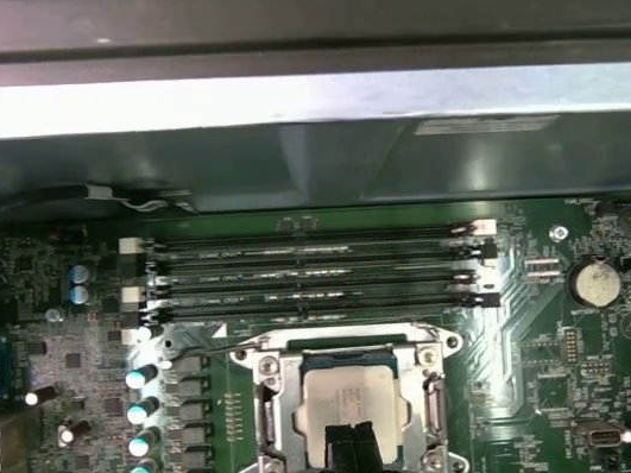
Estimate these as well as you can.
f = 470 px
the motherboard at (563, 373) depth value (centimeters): 20.8
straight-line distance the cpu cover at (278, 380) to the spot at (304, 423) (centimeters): 2.1
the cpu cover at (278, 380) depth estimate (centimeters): 20.3
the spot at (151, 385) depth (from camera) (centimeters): 20.6
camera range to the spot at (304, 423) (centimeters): 19.8
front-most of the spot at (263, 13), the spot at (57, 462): spot at (263, 13)
